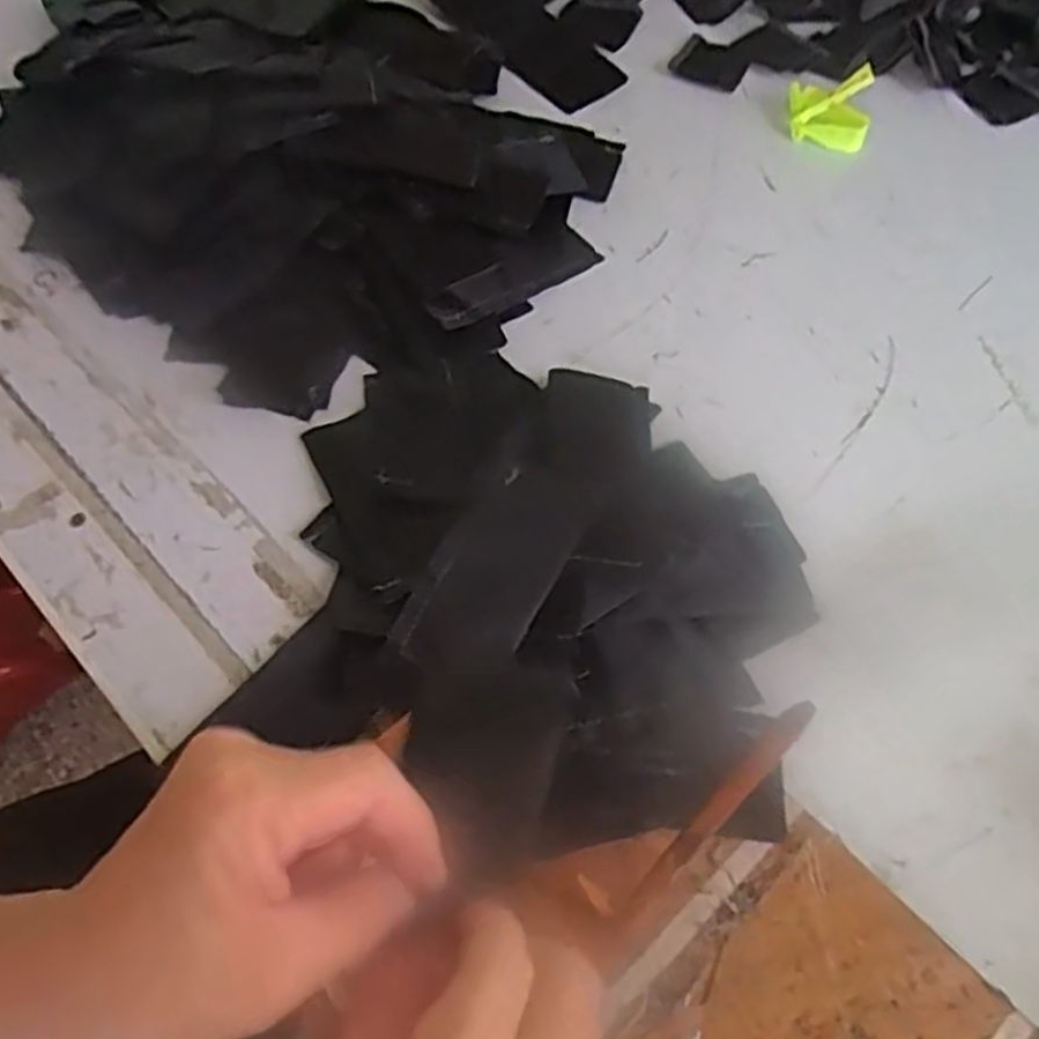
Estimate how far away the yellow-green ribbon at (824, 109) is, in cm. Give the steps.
Edges: (856, 69), (855, 154)
True span ≈ 5.5 cm
Span in pixels = √((856 - 855)² + (154 - 69)²) = 85 px
Focal length ≈ 890 px
Depth = focal length · true span / span in pixels = 890 · 5.5 / 85 = 57.6 cm
